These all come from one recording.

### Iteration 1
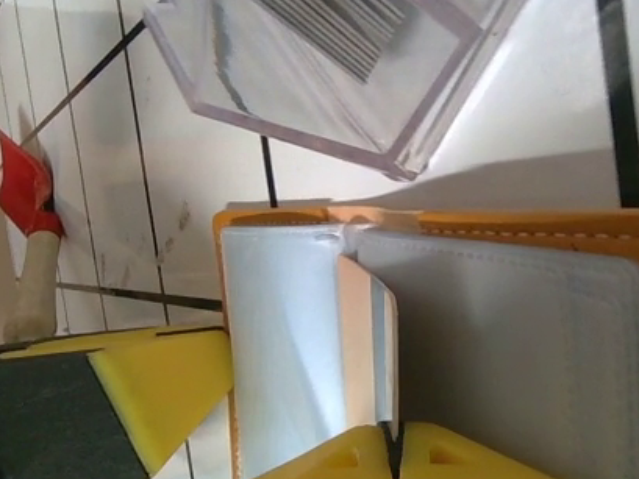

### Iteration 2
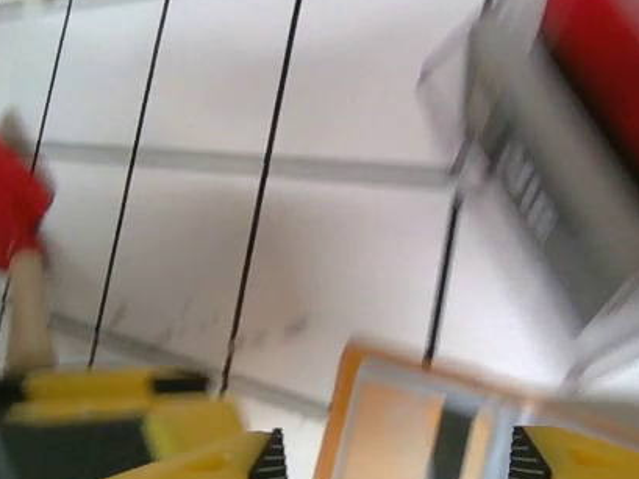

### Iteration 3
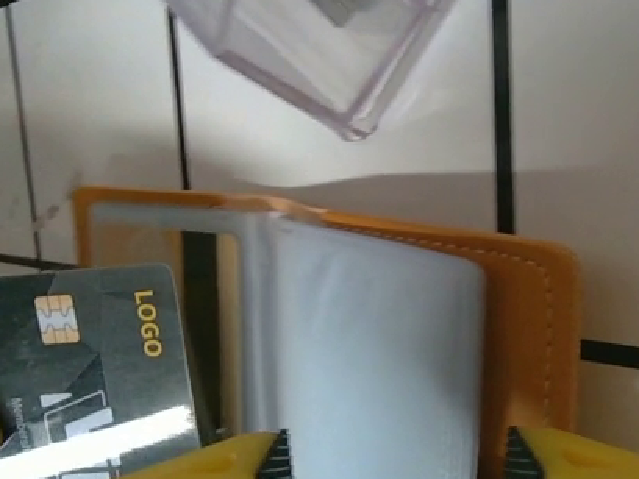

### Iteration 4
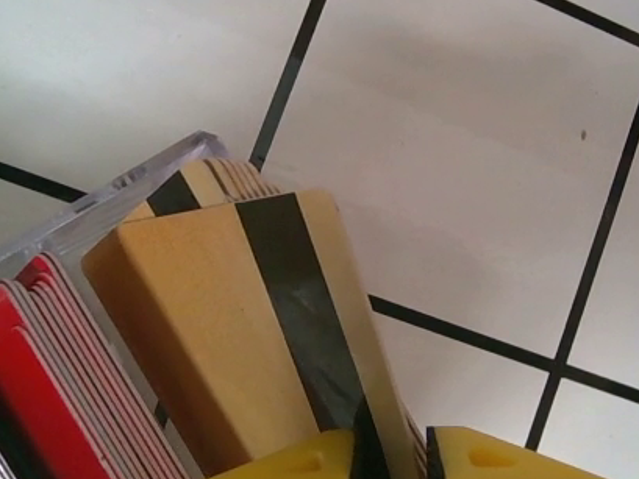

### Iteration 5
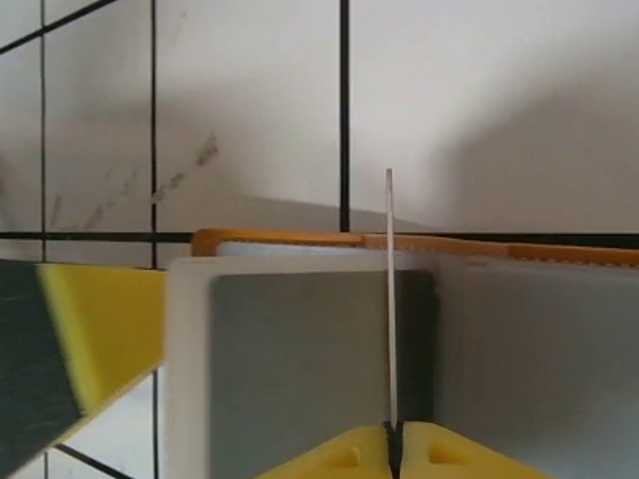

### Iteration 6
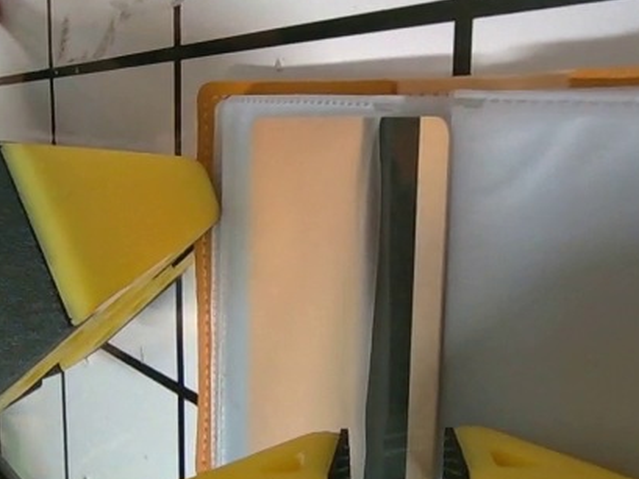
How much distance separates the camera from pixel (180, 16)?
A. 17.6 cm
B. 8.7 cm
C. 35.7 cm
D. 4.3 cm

A.

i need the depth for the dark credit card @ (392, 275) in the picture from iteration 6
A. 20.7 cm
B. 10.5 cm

B.

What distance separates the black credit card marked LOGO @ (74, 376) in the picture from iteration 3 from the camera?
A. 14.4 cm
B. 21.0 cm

A.

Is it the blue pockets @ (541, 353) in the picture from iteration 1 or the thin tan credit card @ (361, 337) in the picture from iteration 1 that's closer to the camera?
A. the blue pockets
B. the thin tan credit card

A.

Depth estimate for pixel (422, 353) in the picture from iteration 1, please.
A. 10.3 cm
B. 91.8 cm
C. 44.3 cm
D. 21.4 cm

A.

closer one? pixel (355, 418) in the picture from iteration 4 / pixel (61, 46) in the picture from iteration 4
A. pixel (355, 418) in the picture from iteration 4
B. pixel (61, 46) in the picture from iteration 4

A.

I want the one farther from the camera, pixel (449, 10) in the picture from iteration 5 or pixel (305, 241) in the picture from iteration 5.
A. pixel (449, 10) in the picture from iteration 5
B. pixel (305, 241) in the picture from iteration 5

B.

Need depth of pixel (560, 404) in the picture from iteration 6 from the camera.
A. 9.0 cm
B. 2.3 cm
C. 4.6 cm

A.

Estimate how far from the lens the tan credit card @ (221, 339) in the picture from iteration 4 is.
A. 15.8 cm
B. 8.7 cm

B.

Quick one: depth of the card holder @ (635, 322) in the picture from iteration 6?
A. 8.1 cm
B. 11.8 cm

A.

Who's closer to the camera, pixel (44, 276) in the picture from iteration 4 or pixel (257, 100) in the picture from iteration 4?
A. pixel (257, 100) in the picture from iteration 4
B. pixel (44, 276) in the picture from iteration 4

B.

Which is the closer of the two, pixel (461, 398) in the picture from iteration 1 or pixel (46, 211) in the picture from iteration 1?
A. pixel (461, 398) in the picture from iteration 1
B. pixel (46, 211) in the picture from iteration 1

A.

